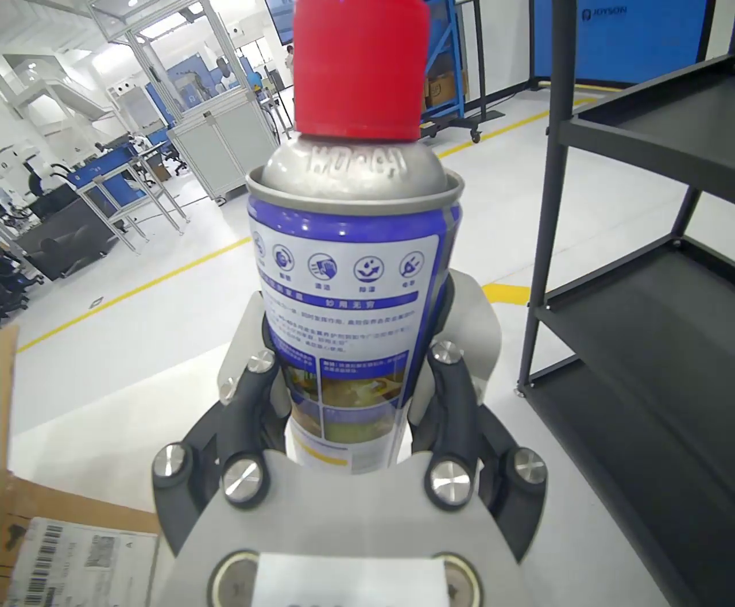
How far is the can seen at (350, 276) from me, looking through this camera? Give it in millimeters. Maybe 65 millimeters.
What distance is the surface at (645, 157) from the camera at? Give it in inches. Roughly 9.5 inches.
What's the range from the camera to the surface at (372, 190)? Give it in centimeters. Depth: 6.1 centimeters.
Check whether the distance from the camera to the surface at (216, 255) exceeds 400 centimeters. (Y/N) N
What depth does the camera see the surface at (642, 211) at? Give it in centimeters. Somewhere near 110.6 centimeters.
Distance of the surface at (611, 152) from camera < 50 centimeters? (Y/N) Y
